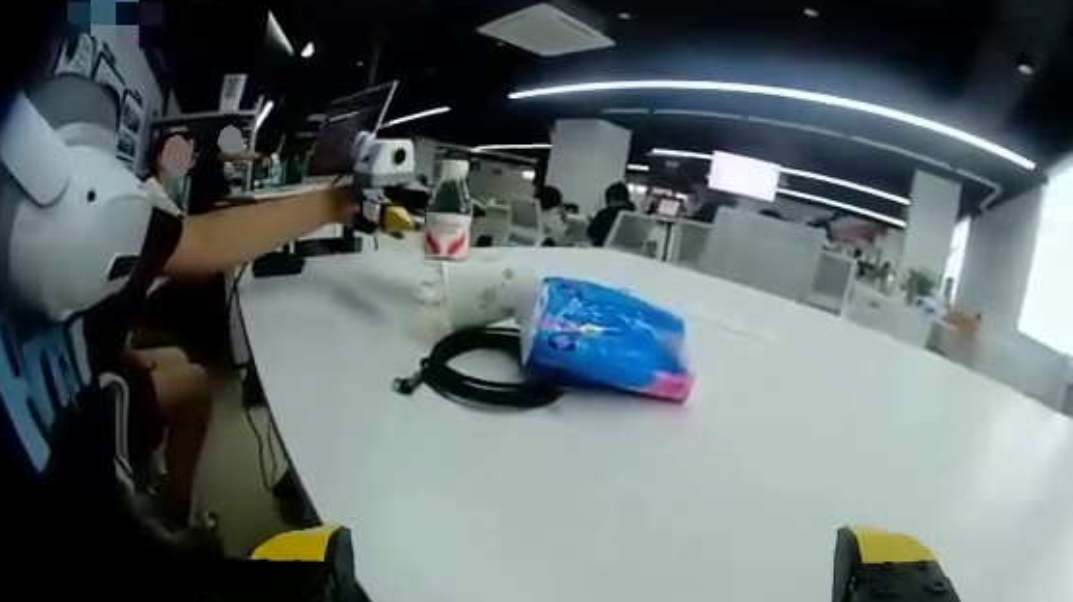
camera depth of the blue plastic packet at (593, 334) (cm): 31.4
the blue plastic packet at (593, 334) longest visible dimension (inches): 5.1
